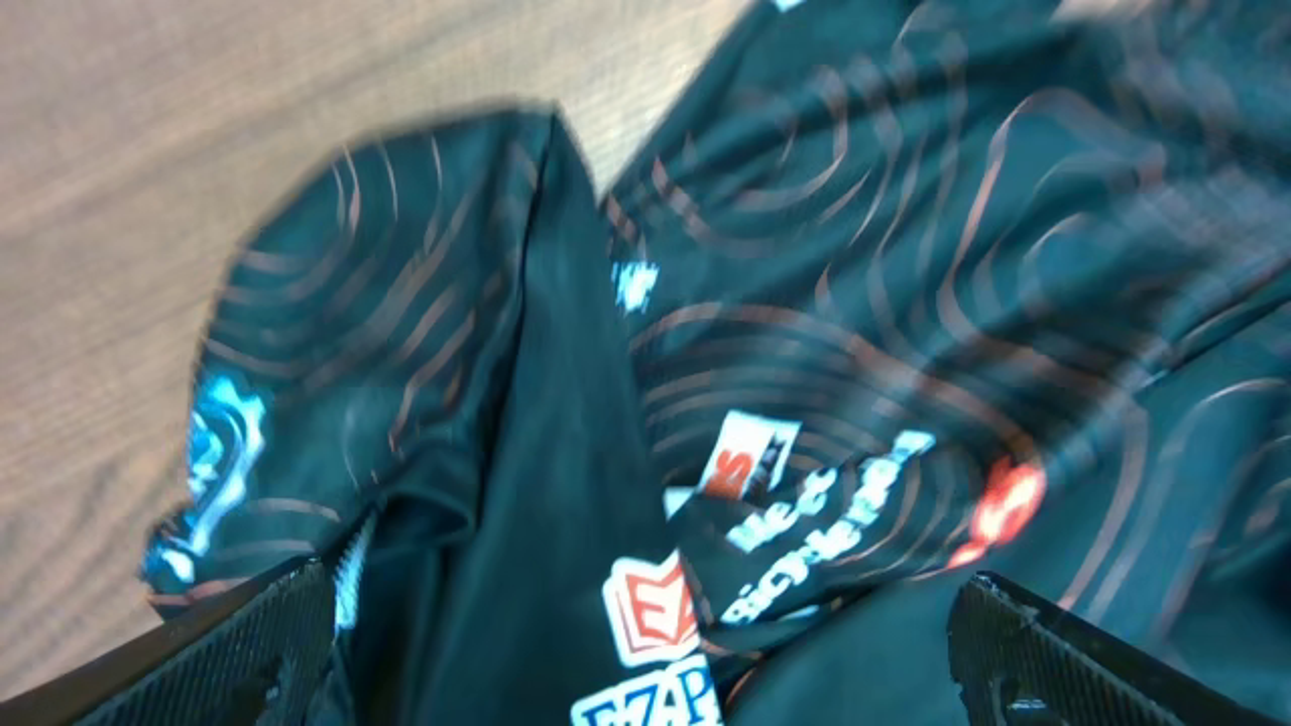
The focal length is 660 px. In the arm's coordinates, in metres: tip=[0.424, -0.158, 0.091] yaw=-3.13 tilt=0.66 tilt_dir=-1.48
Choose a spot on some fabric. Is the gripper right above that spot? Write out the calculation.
Fabric: pixel (930, 251)
Where the gripper would land: (660, 555)
Gap right in the picture ≈ 0.074 m
Gap up in the picture ≈ 0.081 m
Picture right, in the arm's axes = (cos(yaw), sin(yaw)) = (cos(-3.13), sin(-3.13)) = (-1.000, -0.012)
Picture up, in the arm's axes = (-sin(yaw), cos(yaw)) = (0.012, -1.000)
Move = gap right · picture right + gap up · picture up = 0.074 · (-1.000, -0.012) + 0.081 · (0.012, -1.000) = (-0.073, -0.082) m
New position = tip + move = (0.424, -0.158) + (-0.073, -0.082) = (0.351, -0.240) m
Distance to move = √((-0.073)² + (-0.082)²) = 0.110 m
Lined up (within 0.02 m)? 0.110 ≥ 0.02, so no
